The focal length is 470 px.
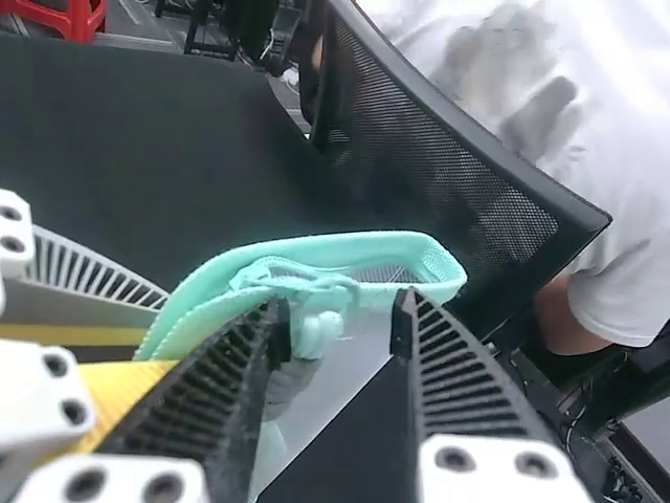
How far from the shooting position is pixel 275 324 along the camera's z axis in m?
0.119

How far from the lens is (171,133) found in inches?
20.63

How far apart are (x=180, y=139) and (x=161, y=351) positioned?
0.439 m

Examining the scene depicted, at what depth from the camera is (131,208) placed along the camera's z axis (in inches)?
16.79

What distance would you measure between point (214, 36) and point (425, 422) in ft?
8.158

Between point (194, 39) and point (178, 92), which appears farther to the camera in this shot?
point (194, 39)

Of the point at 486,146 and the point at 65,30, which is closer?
the point at 486,146

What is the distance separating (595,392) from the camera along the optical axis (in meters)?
1.675

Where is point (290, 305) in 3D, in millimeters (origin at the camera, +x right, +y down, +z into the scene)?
(-12, 17, 139)

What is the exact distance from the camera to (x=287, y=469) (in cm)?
32.8

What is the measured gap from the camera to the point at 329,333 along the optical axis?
145mm

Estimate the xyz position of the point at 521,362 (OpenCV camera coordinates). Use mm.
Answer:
(688, 417, 1711)

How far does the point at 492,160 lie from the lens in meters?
0.476

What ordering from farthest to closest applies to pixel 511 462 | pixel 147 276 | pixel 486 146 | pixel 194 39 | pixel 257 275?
pixel 194 39 → pixel 486 146 → pixel 147 276 → pixel 257 275 → pixel 511 462

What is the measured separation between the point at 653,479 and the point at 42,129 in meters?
1.830

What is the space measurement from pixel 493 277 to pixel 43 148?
47.5 centimetres

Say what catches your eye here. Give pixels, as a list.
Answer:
- black mesh chair [439, 178]

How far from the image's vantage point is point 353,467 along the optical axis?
35.0 centimetres
